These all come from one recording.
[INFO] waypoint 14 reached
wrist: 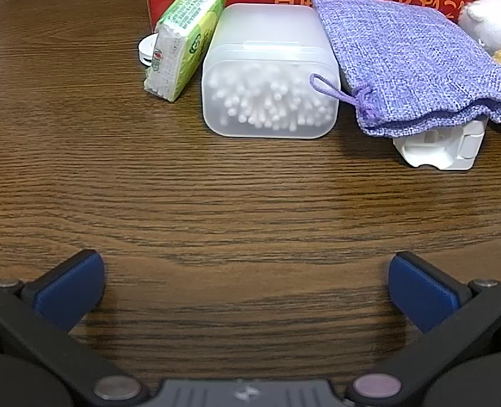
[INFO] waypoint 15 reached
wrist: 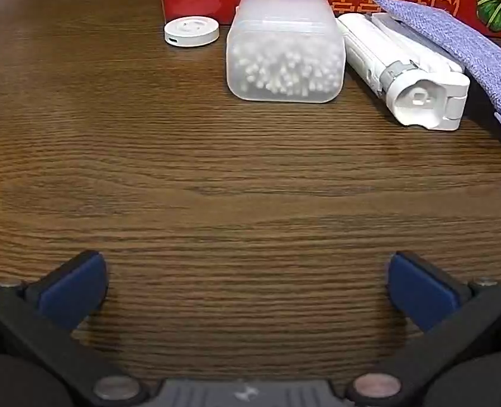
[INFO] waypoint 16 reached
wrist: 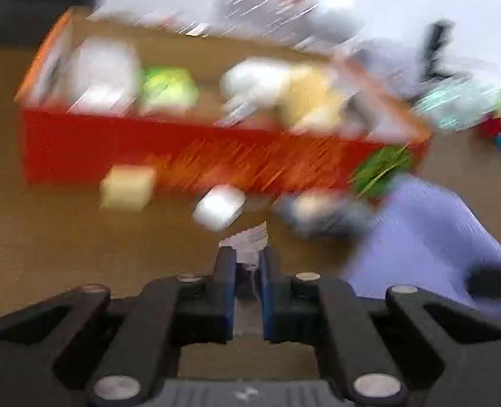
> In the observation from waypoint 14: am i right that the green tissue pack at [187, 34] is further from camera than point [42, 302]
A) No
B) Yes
B)
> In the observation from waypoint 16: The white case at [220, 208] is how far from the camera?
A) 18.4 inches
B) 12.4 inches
B)
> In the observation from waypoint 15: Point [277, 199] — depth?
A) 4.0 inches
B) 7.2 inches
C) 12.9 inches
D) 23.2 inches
B)
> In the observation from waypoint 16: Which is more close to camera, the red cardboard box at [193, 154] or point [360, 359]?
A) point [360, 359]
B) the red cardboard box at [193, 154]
A)
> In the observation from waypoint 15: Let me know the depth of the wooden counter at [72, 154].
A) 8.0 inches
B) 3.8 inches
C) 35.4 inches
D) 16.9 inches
A)
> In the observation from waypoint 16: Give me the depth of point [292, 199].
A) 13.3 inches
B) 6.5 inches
A)
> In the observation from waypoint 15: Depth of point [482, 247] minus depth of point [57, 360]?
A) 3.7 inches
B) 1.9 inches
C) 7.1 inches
A)
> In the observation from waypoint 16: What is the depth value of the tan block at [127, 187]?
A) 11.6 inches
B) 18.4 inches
A)
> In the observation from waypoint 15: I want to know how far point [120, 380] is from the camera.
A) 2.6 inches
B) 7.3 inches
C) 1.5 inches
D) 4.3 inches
A)
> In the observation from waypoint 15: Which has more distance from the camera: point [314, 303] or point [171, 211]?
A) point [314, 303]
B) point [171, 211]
B)
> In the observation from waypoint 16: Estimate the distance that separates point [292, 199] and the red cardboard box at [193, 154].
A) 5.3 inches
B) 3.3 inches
B)
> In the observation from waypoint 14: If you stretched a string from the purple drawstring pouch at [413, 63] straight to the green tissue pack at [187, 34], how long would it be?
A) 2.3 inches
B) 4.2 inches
B)
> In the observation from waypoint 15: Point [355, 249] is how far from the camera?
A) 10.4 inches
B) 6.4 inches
B)
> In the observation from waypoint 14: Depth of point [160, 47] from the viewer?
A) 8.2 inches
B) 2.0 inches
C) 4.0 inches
A)
